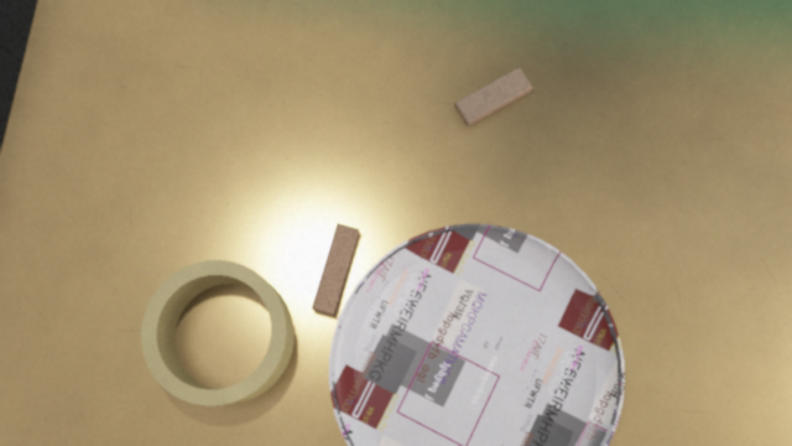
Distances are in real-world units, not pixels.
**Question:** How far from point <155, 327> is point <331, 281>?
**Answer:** 12.4 cm

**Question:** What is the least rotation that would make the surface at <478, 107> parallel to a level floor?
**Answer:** 1°

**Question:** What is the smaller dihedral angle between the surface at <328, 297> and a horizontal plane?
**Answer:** 0°

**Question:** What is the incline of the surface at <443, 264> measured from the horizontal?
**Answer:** 0°

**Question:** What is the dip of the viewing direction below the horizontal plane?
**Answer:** 79°

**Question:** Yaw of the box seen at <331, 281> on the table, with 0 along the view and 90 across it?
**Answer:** 14°

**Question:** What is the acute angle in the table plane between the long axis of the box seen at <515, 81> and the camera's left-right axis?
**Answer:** 30°

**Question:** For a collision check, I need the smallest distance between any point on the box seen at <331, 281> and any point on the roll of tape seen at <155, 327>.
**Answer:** 1.6 cm

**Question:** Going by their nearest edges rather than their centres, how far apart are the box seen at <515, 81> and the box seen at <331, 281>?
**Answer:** 11.4 cm

